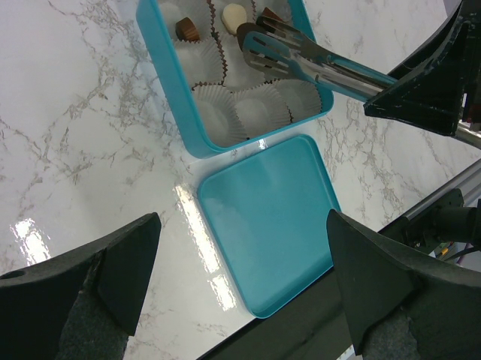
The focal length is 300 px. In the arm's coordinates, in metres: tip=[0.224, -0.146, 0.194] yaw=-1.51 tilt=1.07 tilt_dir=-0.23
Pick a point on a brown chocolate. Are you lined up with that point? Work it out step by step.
Brown chocolate: pixel (186, 30)
Where the gripper would land if lowered straight down: (163, 217)
Error right in the picture: about 0.011 m
Error up in the picture: about 0.197 m
Picture right, in the arm's axes = (cos(yaw), sin(yaw)) = (cos(-1.51), sin(-1.51)) = (0.061, -0.998)
Picture up, in the arm's axes = (-sin(yaw), cos(yaw)) = (0.998, 0.061)
Move = error right * picture right + error up * picture up = 0.011 * (0.061, -0.998) + 0.197 * (0.998, 0.061) = (0.197, 0.001) m
Target = tip + move = (0.224, -0.146) + (0.197, 0.001) = (0.421, -0.145) m
Distance to move = sqrt(0.197^2 + 0.001^2) = 0.197 m
Lined up (within 0.02 m)? 0.197 >= 0.02, so no
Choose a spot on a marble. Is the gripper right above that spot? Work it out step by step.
Marble: pixel (94, 157)
Where the gripper would land if lowered straight down: (163, 217)
Error right in the picture: about -0.069 m
Error up in the picture: about 0.058 m
Picture right, in the arm's axes = (cos(yaw), sin(yaw)) = (cos(-1.51), sin(-1.51)) = (0.061, -0.998)
Picture up, in the arm's axes = (-sin(yaw), cos(yaw)) = (0.998, 0.061)
Move = error right * picture right + error up * picture up = -0.069 * (0.061, -0.998) + 0.058 * (0.998, 0.061) = (0.054, 0.072) m
Target = tip + move = (0.224, -0.146) + (0.054, 0.072) = (0.278, -0.074) m
Distance to move = sqrt(0.054^2 + 0.072^2) = 0.090 m
Lined up (within 0.02 m)? 0.090 >= 0.02, so no
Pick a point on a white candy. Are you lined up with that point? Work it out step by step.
White candy: pixel (234, 15)
Where the gripper would land if lowered straight down: (163, 217)
Error right in the picture: about 0.071 m
Error up in the picture: about 0.237 m
Picture right, in the arm's axes = (cos(yaw), sin(yaw)) = (cos(-1.51), sin(-1.51)) = (0.061, -0.998)
Picture up, in the arm's axes = (-sin(yaw), cos(yaw)) = (0.998, 0.061)
Move = error right * picture right + error up * picture up = 0.071 * (0.061, -0.998) + 0.237 * (0.998, 0.061) = (0.241, -0.056) m
Target = tip + move = (0.224, -0.146) + (0.241, -0.056) = (0.465, -0.202) m
Distance to move = sqrt(0.241^2 + (-0.056)^2) = 0.247 m
Lined up (within 0.02 m)? 0.247 >= 0.02, so no
